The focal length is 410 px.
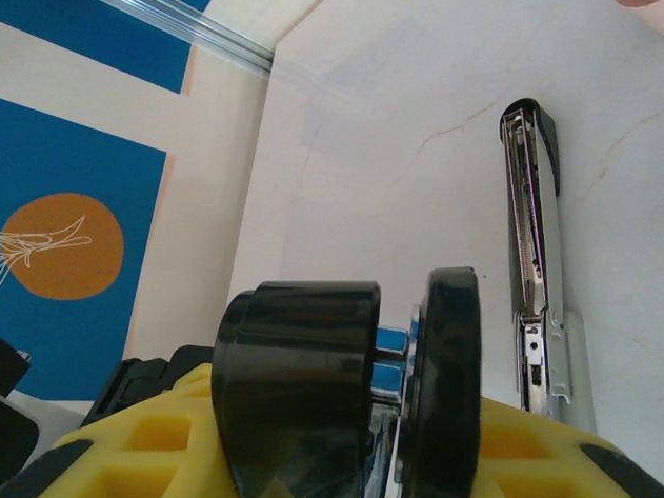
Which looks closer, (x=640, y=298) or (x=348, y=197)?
(x=640, y=298)

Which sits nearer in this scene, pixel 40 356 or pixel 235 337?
pixel 235 337

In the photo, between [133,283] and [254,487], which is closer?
[254,487]

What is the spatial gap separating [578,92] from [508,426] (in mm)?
270

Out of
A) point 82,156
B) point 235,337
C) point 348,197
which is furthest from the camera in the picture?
point 82,156

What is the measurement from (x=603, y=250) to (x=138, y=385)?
0.248 m

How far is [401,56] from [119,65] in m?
0.491

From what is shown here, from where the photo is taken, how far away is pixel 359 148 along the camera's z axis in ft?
1.505

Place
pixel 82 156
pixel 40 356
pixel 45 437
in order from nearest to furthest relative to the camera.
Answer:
1. pixel 45 437
2. pixel 40 356
3. pixel 82 156

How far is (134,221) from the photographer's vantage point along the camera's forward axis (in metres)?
0.669

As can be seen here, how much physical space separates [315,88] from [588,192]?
0.423 metres

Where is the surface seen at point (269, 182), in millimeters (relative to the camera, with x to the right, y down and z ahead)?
(-96, -102, 639)

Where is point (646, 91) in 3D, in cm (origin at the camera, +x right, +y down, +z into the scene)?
(17.9, -9.0, 23.4)

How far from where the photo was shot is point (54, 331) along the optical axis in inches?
23.49

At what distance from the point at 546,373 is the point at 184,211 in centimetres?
63.5

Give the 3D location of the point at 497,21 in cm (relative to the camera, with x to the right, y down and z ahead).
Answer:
(13.5, -18.5, 33.5)

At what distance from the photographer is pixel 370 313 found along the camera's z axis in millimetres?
62

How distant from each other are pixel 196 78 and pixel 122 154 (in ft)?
0.647

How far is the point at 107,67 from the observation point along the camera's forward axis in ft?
2.155

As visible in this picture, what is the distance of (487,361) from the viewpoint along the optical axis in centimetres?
27.8

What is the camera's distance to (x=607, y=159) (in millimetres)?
243

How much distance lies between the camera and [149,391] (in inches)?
6.05

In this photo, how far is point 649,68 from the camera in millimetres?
235
